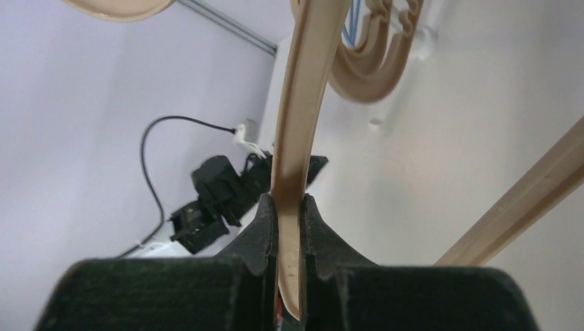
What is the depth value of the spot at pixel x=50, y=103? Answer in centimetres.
The spot at pixel x=50, y=103 sits about 70.8 centimeters away.
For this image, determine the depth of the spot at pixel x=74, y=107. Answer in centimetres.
Depth: 73.8 centimeters.
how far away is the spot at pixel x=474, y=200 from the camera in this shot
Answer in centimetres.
Maybe 44.3 centimeters.
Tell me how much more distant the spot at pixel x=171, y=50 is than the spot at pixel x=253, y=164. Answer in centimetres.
Just about 35.0 centimeters.
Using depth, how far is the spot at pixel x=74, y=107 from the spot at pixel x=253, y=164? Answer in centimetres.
I'd say 54.3 centimeters.
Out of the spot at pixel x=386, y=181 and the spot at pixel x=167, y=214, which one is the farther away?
The spot at pixel x=167, y=214, I'd say.
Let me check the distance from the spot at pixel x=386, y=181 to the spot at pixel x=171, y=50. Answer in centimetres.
The distance is about 72.5 centimeters.
